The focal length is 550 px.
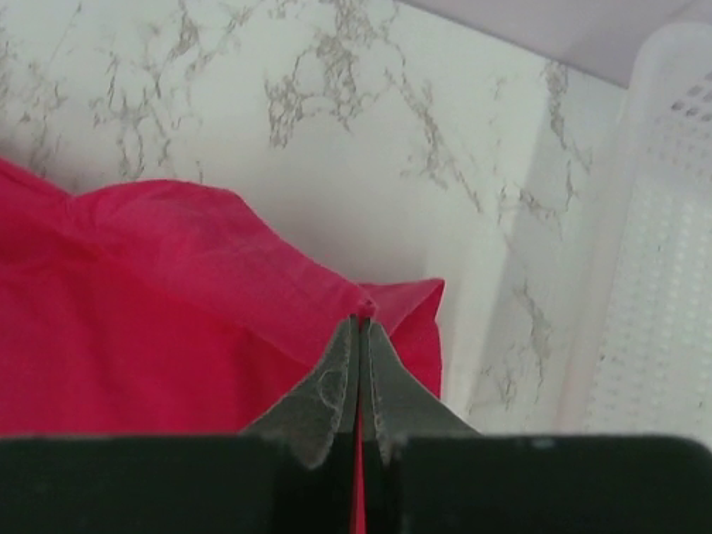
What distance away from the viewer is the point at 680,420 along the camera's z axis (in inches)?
14.21

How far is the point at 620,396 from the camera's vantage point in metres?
0.358

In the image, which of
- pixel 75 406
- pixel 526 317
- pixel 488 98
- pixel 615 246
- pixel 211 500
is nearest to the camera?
pixel 211 500

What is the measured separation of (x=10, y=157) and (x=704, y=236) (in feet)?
1.530

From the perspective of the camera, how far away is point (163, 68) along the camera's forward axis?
36.0cm

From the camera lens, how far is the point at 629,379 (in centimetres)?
36.1

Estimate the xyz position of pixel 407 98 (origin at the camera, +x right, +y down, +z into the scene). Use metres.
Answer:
(0.036, -0.117, 0.379)

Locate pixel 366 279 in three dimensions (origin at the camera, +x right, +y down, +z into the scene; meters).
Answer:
(0.007, 0.007, 0.352)

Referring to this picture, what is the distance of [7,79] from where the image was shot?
13.61 inches

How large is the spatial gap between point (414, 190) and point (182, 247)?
0.157 meters

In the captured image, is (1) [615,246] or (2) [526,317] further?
(2) [526,317]

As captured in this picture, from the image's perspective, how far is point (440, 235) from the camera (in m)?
0.363

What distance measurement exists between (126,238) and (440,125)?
21.5 cm

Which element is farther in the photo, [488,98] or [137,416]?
[488,98]

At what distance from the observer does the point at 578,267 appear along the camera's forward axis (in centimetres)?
37.2

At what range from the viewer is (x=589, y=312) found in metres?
0.255

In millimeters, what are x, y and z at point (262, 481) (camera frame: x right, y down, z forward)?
(-6, 13, 35)

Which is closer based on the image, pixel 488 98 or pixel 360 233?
pixel 360 233

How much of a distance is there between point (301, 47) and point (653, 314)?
0.993 feet

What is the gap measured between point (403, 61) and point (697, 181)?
225mm

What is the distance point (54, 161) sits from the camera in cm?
34.0

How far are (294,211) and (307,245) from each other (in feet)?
0.077

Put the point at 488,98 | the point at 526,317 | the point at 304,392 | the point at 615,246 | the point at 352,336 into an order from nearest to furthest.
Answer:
1. the point at 304,392
2. the point at 352,336
3. the point at 615,246
4. the point at 526,317
5. the point at 488,98
